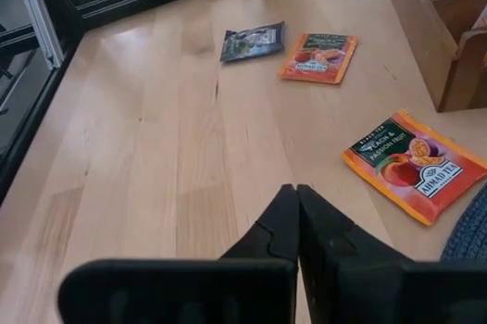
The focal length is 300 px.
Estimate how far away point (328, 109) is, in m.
0.262
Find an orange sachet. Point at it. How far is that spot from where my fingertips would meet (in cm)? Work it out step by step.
Where the fingertips would meet: pixel (293, 207), depth ≈ 10.9 cm
Orange sachet: pixel (409, 161), depth ≈ 20.8 cm
Ahead = object depth - fingertip depth = 20.8 - 10.9 = 9.9 cm
Right of the fingertips ≈ 9.0 cm
Down from the fingertips ≈ -1.5 cm
Straight-line distance = √(ahead² + right² + down²) = √(9.9² + 9.0² + (-1.5)²) = 13.5 cm
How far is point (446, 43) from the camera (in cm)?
20.9
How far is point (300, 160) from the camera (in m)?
0.234
